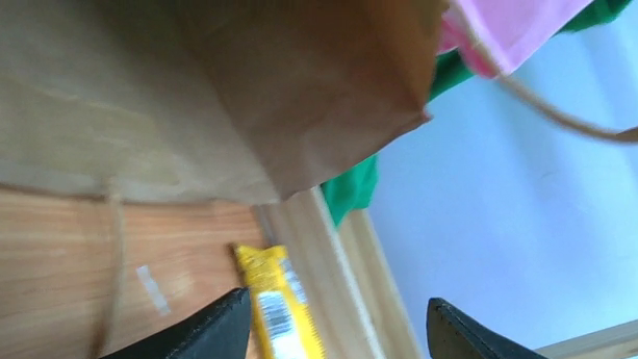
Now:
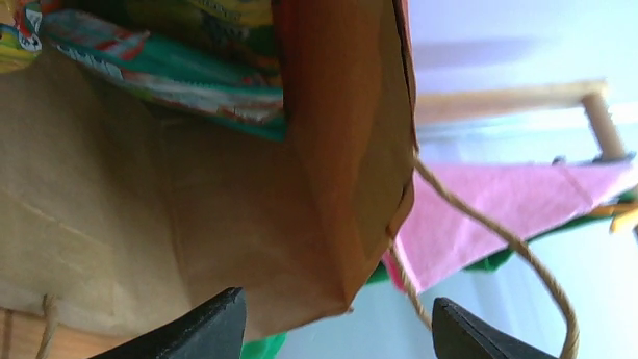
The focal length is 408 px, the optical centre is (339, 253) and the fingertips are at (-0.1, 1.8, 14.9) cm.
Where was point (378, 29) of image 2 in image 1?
out of view
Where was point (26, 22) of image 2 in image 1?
out of view
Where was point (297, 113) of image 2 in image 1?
out of view
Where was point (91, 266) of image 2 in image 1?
[135, 139]
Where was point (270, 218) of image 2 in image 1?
[313, 37]
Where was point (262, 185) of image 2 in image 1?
[294, 0]
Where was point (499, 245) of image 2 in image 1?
out of view
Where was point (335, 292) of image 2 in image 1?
[406, 102]
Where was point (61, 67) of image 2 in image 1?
out of view
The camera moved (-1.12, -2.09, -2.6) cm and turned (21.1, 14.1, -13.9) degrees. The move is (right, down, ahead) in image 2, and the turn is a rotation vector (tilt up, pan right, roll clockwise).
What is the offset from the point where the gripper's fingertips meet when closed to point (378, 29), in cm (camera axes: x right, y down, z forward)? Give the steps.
Match in image 1: out of view, so can't triangulate
Depth ≈ 14.4 cm
Right of the camera = (x − centre x) × depth ÷ focal length = (378 − 339) × 14.4 ÷ 408 = 1.4 cm
Down from the camera = (y − centre y) × depth ÷ focal length = (29 − 253) × 14.4 ÷ 408 = -7.9 cm
From the fingertips = (right, down, depth) − fingertips = (1.4, -7.9, 14.4) − (-0.1, 1.8, 14.9) = (1.5, -9.7, -0.5) cm
Is that point where the fingertips would close? no
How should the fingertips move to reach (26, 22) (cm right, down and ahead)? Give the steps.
Match in image 1: out of view, so can't triangulate
Depth ≈ 15.4 cm
Right of the camera ≈ -12.0 cm
Down from the camera ≈ -8.8 cm
From the fingertips = (right, down, depth) − fingertips = (-12.0, -8.8, 15.4) − (-0.1, 1.8, 14.9) = (-11.9, -10.6, 0.5) cm
Is that point where the fingertips would close? no
